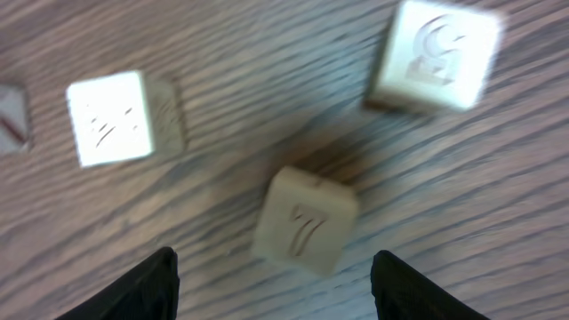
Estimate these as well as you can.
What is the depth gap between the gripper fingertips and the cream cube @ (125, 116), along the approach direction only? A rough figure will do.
3cm

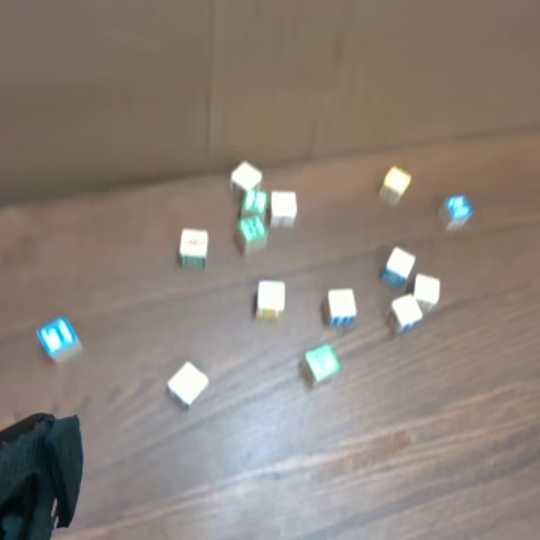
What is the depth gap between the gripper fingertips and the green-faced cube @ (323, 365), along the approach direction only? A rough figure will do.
36cm

